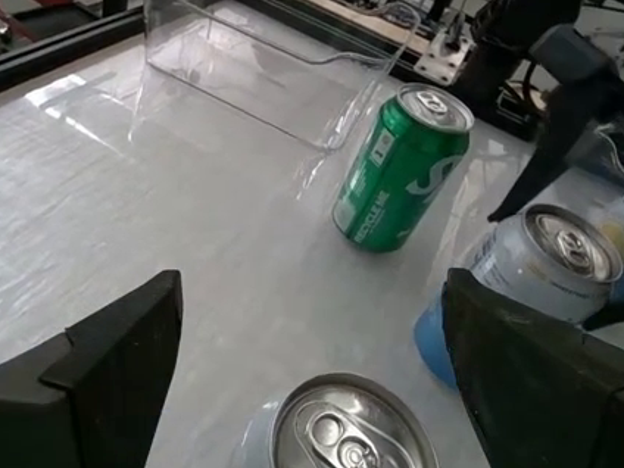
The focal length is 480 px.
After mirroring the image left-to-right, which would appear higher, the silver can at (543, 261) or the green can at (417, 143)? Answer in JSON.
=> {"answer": "the green can"}
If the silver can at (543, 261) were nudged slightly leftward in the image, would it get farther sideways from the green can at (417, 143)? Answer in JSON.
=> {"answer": "no"}
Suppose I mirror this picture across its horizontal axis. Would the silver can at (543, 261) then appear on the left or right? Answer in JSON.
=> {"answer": "right"}
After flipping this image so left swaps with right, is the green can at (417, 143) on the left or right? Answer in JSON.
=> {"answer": "left"}
